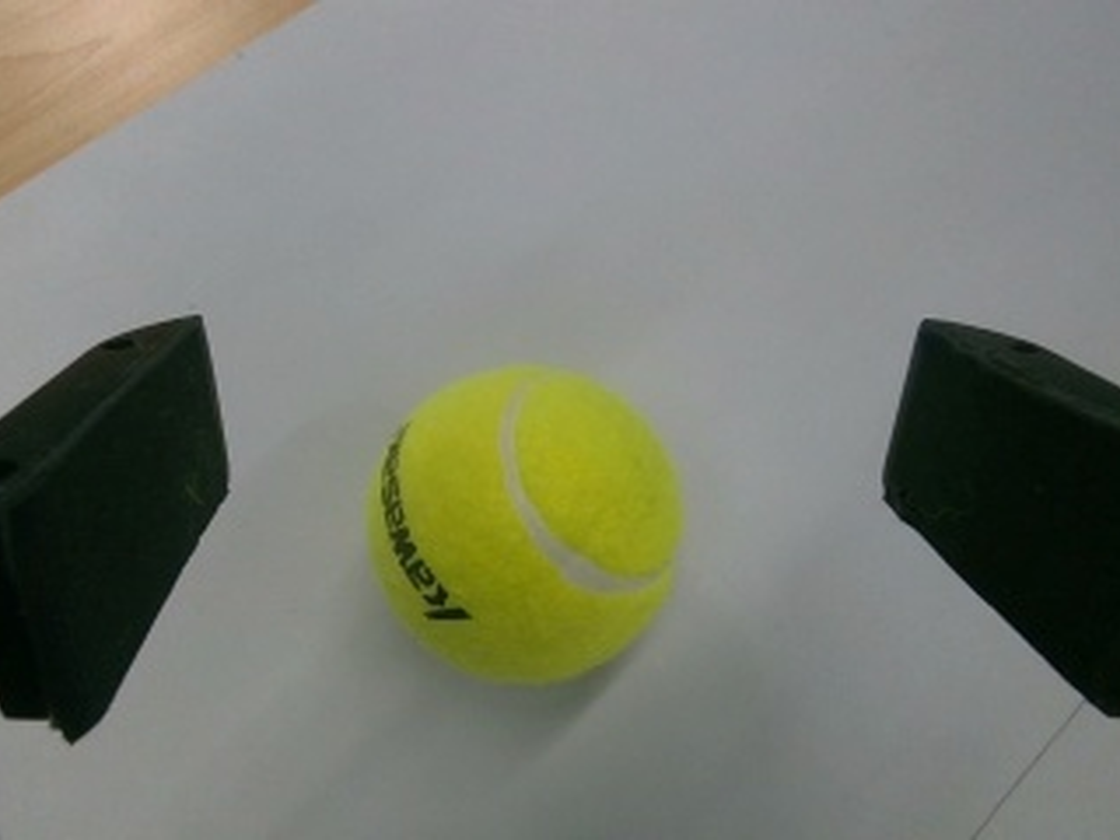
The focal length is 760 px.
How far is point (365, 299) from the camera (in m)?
0.215
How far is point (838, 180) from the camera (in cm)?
23.3
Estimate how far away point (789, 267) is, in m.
0.223
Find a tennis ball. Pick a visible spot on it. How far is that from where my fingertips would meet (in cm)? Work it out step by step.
Where the fingertips would meet: pixel (540, 387), depth ≈ 10.8 cm
Tennis ball: pixel (526, 509), depth ≈ 13.4 cm
Ahead = object depth - fingertip depth = 13.4 - 10.8 = 2.6 cm
Right of the fingertips ≈ -0.1 cm
Down from the fingertips ≈ 2.0 cm
Total distance = √(ahead² + right² + down²) = √(2.6² + (-0.1)² + 2.0²) = 3.3 cm
